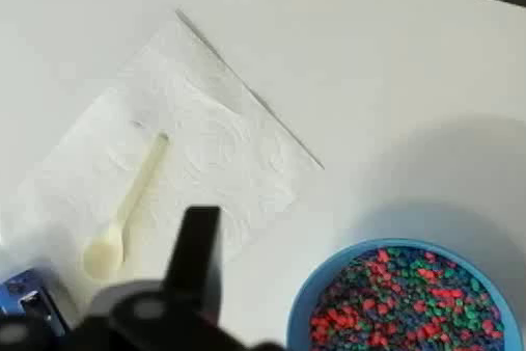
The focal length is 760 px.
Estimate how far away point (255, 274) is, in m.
0.657
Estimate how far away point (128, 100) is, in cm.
65.7
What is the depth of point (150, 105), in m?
0.652
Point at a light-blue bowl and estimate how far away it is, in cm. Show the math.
Pixel: (410, 325)
Opposite edges: (288, 326), (515, 318)
Span in pixels = √((515 - 288)² + (326 - 318)²) = 227 px
Actual span ≈ 17.0 cm
Distance = focal length · actual span / span in pixels = 760 · 17.0 / 227 = 56.9 cm
